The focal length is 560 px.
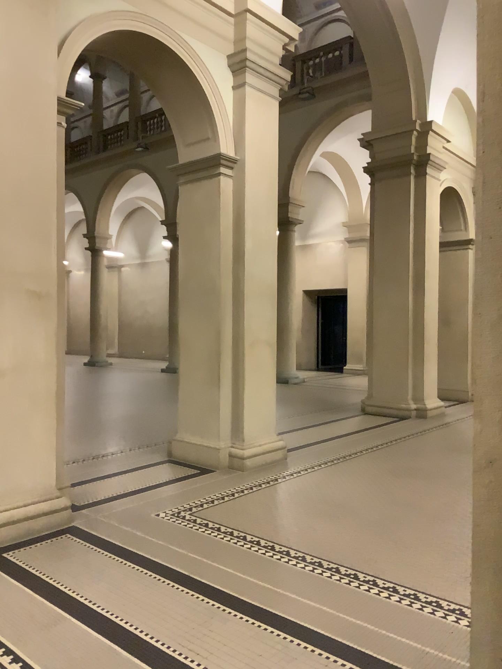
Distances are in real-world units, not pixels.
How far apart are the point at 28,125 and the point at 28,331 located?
1.45 metres

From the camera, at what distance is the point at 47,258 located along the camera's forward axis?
3.98 metres

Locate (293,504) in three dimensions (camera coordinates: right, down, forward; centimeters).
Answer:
(35, 143, 450)

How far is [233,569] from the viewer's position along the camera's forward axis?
10.9 feet

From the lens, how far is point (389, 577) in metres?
3.22

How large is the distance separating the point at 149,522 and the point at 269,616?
1.54 metres

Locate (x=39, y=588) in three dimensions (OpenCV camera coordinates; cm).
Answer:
(-117, 145, 311)

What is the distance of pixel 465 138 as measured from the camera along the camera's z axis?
165 centimetres

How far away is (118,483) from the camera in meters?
4.95

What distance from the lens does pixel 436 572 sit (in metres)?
3.28

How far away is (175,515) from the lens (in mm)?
4258

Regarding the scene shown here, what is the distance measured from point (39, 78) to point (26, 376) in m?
2.13

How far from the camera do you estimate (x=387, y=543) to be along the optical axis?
12.2ft

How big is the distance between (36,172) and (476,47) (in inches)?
127

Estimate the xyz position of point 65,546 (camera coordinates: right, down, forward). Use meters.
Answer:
(-1.21, 1.44, 3.65)

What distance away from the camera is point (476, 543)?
1603 mm
